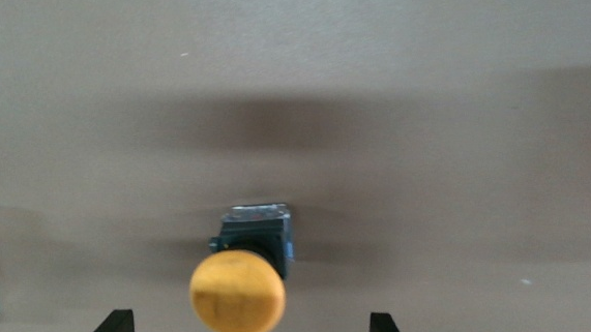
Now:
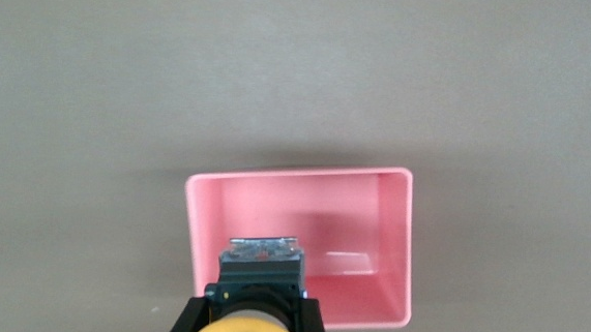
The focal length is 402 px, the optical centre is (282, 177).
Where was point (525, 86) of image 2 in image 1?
out of view
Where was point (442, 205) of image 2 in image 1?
out of view
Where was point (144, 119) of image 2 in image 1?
out of view
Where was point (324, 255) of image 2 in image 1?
out of view
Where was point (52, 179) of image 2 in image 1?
[405, 85]
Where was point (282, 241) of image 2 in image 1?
moved
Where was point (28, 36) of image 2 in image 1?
out of view
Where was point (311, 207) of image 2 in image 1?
out of view
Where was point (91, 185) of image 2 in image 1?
[468, 94]
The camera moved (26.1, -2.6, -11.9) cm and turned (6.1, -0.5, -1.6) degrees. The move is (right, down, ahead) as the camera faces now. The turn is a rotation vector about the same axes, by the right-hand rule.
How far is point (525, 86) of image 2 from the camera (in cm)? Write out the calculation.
Match in image 1: out of view, so can't triangulate
Estimated depth ≈ 30.5 cm
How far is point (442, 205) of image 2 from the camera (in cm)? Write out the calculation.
Match in image 1: out of view, so can't triangulate
Estimated depth ≈ 32.3 cm
